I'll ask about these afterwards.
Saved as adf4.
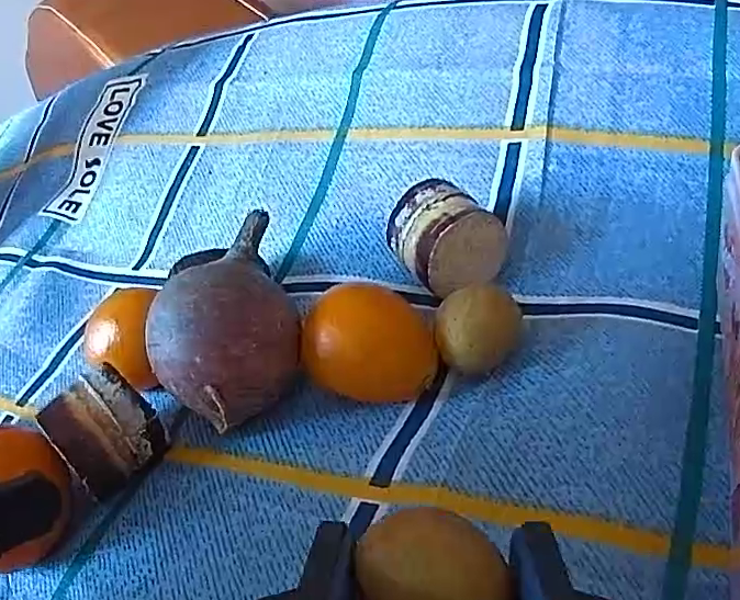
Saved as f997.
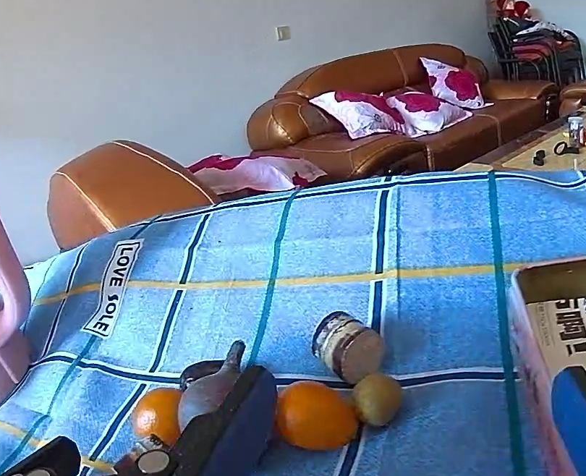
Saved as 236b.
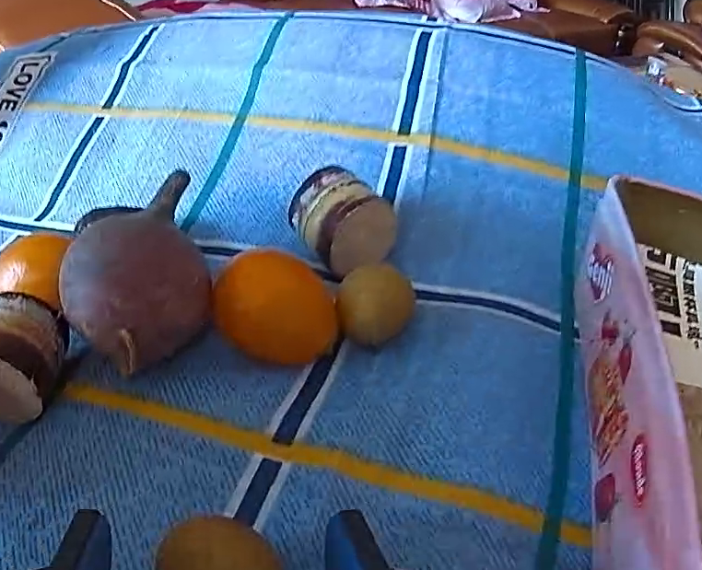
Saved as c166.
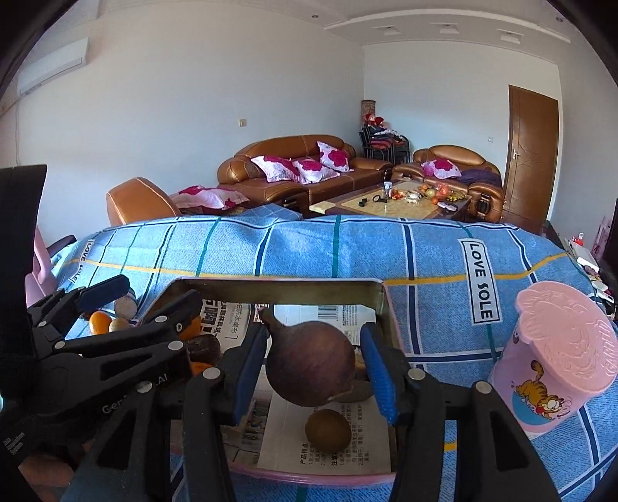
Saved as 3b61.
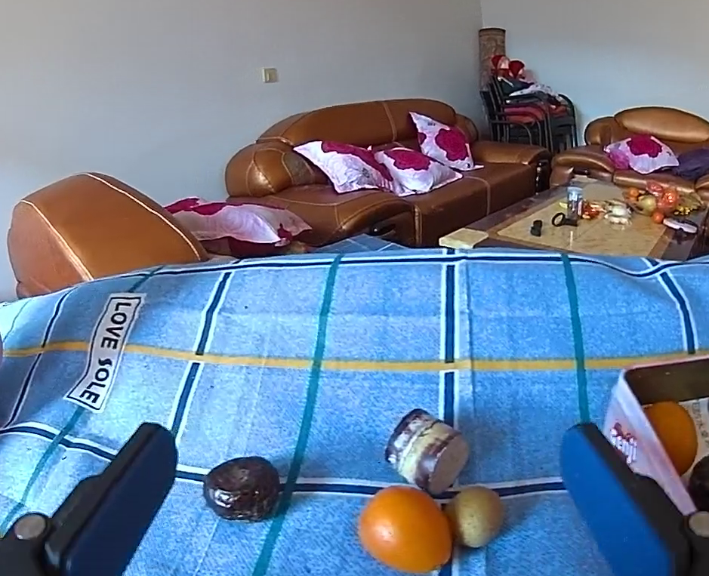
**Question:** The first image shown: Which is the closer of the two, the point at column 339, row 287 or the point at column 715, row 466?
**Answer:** point at column 715, row 466

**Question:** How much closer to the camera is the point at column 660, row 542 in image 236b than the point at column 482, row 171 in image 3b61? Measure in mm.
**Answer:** 2667

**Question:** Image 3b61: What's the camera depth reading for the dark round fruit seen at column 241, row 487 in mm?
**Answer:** 186

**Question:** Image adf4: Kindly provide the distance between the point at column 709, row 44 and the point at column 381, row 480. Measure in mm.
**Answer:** 211

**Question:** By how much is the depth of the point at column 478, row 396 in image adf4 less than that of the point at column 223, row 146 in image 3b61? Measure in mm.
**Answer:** 2170

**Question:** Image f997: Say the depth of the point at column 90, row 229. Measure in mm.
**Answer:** 1135

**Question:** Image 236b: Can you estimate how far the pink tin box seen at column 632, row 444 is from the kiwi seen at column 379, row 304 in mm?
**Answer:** 84

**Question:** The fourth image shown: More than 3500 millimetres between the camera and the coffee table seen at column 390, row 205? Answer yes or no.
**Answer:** no

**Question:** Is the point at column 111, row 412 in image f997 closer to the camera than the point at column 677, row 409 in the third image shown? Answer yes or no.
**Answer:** no

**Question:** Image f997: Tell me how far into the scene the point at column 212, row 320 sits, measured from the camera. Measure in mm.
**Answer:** 314

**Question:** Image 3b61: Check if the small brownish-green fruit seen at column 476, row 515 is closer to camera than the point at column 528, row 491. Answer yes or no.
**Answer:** yes

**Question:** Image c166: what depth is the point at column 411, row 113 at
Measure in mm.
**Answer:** 3077

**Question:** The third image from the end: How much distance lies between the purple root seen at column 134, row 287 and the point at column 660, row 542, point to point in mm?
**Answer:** 142

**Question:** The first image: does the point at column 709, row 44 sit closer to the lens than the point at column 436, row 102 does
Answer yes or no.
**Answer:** yes

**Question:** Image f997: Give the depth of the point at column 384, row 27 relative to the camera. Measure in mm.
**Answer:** 2966

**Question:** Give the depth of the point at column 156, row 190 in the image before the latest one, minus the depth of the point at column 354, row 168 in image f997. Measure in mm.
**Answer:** -882

